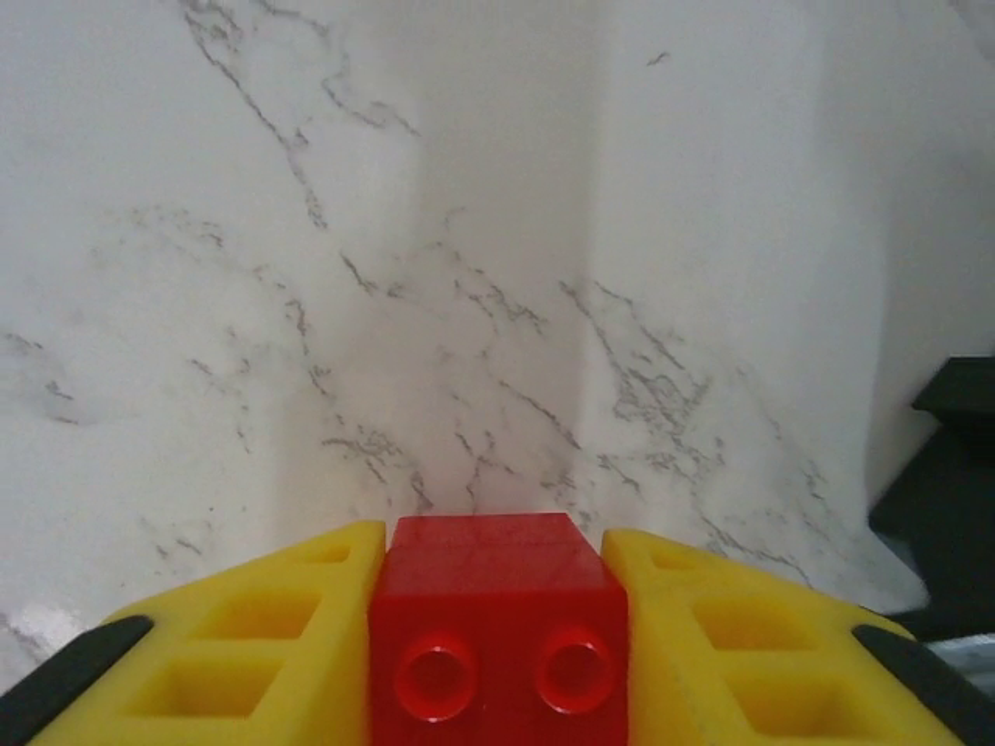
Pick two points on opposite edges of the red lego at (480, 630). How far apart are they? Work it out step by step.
Actual size ~ 3.2 cm
Opposite edges: (370, 630), (627, 630)
Size in the image = 627 - 370 = 257 px
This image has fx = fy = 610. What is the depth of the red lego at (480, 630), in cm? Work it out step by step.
Depth = focal length * actual size / size in the image = 610 * 3.2 / 257 = 7.6 cm
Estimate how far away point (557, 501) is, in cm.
12.2
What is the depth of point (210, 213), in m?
0.11
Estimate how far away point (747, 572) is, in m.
0.07
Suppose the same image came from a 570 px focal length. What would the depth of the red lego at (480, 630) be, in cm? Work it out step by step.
Depth = focal length * actual size / size in the image = 570 * 3.2 / 257 = 7.1 cm
